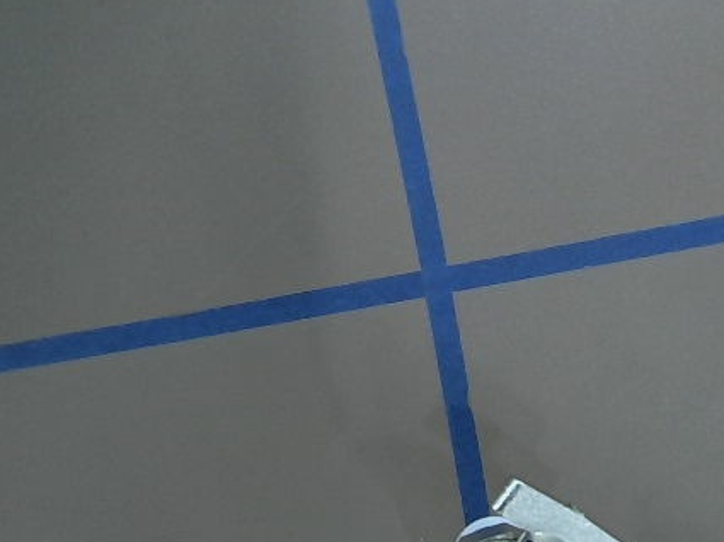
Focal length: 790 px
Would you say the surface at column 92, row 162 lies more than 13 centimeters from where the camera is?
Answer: yes
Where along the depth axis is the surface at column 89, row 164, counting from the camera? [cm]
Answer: 30.4
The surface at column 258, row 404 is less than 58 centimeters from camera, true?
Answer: yes
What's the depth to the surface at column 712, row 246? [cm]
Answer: 28.0
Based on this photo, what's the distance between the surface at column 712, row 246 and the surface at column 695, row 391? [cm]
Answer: 5.4
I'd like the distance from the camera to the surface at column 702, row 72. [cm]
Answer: 28.0
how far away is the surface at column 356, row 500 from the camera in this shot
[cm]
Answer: 29.6
